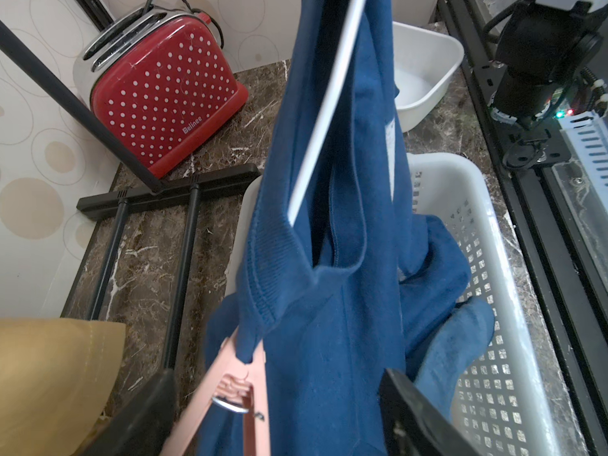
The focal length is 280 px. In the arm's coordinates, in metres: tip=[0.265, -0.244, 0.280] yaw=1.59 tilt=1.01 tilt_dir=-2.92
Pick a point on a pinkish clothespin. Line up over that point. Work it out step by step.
Pinkish clothespin: at (229, 390)
Where the gripper would land: (326, 384)
Offset right in the image ≈ -0.019 m
Offset up in the image ≈ -0.002 m
Image right, in the arm's axes = (cos(yaw), sin(yaw)) = (cos(1.59), sin(1.59)) = (-0.019, 1.000)
Image up, in the arm's axes = (-sin(yaw), cos(yaw)) = (-1.000, -0.019)
Move = offset right × image right + offset up × image up = -0.019 × (-0.019, 1.000) + (-0.002) × (-1.000, -0.019) = (0.002, -0.019) m
New position = tip + move = (0.265, -0.244) + (0.002, -0.019) = (0.267, -0.263) m
Distance to move = √(0.002² + (-0.019)²) = 0.019 m
Lined up already (within 0.02 m)? 0.019 < 0.02, so yes
